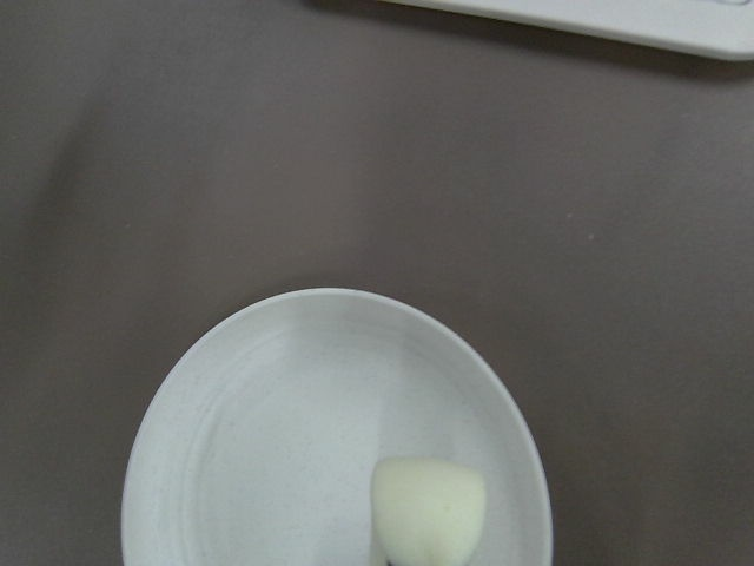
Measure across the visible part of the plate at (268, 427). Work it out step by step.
True size ≈ 18.6 cm
Opposite edges: (140, 427), (526, 427)
Size in the image = 526 - 140 = 386 px
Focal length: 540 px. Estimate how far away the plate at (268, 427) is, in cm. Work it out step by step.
Distance from the camera = focal length · true size / size in the image = 540 · 18.6 / 386 = 26.0 cm
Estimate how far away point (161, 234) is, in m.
0.33
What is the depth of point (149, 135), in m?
0.36
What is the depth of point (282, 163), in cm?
32.3
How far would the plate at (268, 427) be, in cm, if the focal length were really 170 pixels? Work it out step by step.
Distance from the camera = focal length · true size / size in the image = 170 · 18.6 / 386 = 8.2 cm
